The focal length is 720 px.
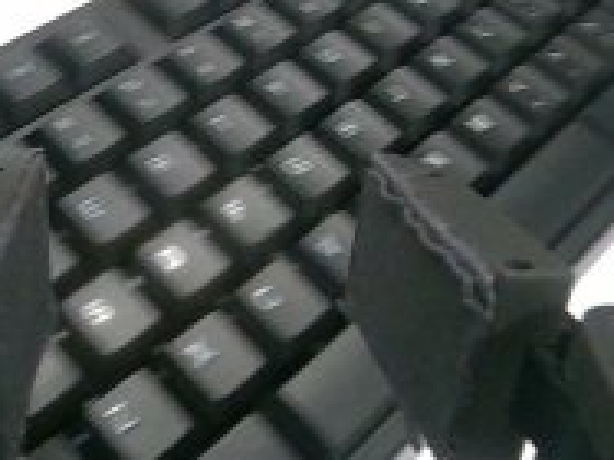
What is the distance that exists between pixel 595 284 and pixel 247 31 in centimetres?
10.5

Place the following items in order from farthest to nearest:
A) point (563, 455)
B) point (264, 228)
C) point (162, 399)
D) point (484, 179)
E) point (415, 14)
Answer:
point (415, 14) → point (484, 179) → point (264, 228) → point (162, 399) → point (563, 455)

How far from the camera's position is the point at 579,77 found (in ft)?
0.670

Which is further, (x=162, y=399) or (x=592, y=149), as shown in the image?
(x=592, y=149)

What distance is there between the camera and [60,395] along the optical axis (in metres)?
0.117

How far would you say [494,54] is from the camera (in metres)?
0.201

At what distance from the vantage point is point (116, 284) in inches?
5.21

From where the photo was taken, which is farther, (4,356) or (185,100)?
(185,100)

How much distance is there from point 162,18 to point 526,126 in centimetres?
9.4

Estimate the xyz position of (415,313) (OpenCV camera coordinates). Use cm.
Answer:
(1.3, 1.1, 9.7)

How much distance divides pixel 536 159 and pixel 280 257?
0.071 m

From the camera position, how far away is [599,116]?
7.82 inches

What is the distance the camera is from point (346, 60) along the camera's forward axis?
0.606 ft

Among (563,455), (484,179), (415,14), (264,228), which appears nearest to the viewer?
(563,455)

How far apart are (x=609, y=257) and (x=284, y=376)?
0.331 feet

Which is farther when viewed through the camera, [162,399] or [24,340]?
[162,399]

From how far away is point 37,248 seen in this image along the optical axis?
0.325ft

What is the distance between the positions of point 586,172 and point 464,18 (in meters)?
0.057

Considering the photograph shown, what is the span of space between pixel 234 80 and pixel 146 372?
3.14 inches

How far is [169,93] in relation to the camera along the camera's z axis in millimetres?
164

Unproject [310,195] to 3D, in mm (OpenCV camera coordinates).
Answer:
(0, -7, 157)

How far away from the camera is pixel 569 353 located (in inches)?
3.23

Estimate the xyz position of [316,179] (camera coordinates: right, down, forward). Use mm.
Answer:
(1, -11, 160)
